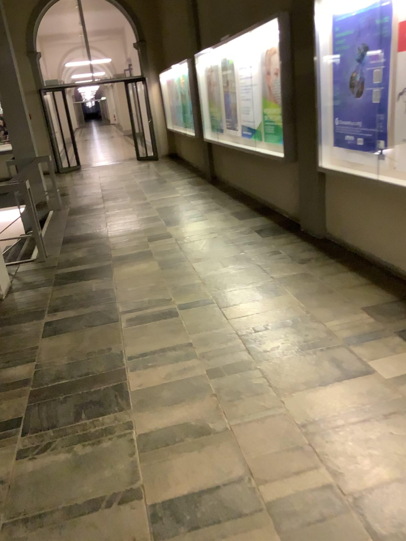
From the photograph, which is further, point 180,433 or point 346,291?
point 346,291

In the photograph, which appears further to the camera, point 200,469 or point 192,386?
point 192,386

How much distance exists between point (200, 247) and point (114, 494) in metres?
3.20

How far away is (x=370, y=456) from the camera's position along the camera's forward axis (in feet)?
6.30

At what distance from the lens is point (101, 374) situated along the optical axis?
2.77 metres

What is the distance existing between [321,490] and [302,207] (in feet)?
11.3

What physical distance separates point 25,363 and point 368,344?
7.28 feet

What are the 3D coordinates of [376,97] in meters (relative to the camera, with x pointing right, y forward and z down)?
(1.29, 3.31, -1.24)

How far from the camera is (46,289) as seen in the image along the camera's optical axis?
4203mm

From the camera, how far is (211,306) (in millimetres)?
3492

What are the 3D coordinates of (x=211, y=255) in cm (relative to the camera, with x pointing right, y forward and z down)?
(10, 457, -9)

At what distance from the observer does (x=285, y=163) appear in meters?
4.95

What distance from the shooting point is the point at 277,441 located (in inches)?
81.3

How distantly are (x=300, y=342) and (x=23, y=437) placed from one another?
1687 mm

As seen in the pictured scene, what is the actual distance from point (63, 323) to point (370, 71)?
3.02 meters

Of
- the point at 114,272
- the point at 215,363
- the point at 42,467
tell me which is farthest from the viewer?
the point at 114,272

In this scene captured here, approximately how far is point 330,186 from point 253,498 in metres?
3.32

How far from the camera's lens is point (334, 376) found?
247 cm

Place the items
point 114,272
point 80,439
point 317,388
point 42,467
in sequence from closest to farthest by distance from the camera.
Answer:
point 42,467
point 80,439
point 317,388
point 114,272

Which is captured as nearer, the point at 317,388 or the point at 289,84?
the point at 317,388

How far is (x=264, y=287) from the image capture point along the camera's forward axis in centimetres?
370

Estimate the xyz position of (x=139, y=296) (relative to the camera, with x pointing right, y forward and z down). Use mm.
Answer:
(-536, 3838, 269)

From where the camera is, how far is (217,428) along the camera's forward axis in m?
2.18
